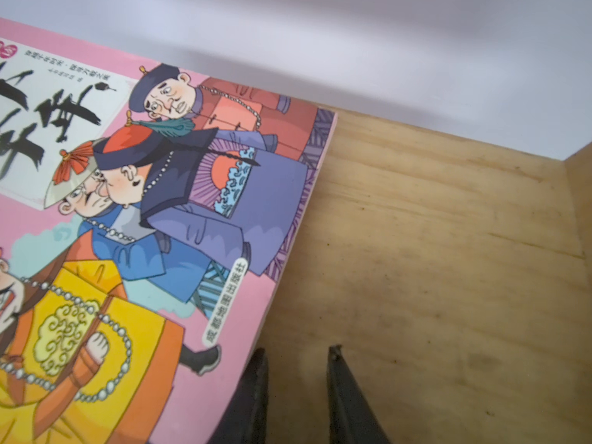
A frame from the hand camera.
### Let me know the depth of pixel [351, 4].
242 millimetres

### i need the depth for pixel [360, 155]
139 millimetres

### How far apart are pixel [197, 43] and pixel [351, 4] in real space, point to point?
200 millimetres

